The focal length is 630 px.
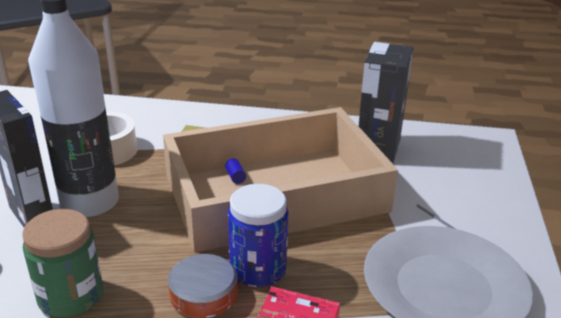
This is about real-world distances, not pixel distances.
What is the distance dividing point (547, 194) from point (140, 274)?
168.3 cm

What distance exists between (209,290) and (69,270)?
0.16 metres

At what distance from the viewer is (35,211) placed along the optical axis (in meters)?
0.86

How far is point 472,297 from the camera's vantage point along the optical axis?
0.79 meters

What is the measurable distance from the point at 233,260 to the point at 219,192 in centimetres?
19.8

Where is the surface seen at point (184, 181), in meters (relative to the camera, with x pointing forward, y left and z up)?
(0.870, 0.132, -0.031)

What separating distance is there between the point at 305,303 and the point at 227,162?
331mm

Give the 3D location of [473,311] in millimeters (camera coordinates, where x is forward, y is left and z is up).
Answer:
(774, -235, -185)

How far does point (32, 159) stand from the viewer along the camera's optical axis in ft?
2.70

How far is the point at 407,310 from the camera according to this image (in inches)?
30.02

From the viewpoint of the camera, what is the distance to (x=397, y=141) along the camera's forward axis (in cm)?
105.0

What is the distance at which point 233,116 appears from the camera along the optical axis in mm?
1188

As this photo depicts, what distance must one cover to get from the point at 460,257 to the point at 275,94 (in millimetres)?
1917

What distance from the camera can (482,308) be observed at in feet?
2.55

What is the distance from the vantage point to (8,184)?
2.878 ft

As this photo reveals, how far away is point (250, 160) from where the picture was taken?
104.2 centimetres

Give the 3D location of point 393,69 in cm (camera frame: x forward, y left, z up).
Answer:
(97.1, -17.1, 13.5)

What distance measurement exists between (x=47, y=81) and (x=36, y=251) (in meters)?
0.23
